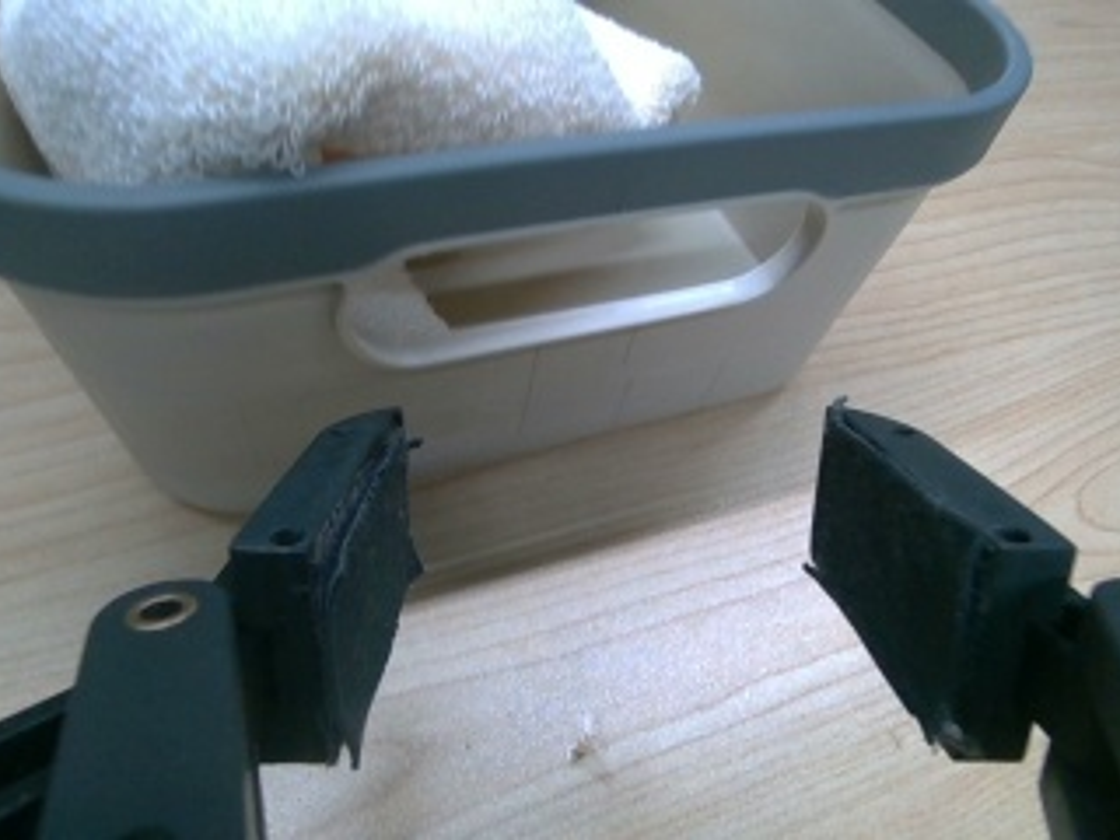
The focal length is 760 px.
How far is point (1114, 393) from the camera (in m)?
0.222
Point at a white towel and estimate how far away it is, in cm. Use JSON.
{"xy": [166, 89], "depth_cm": 9.0}
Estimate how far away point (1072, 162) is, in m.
0.299
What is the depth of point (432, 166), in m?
0.099
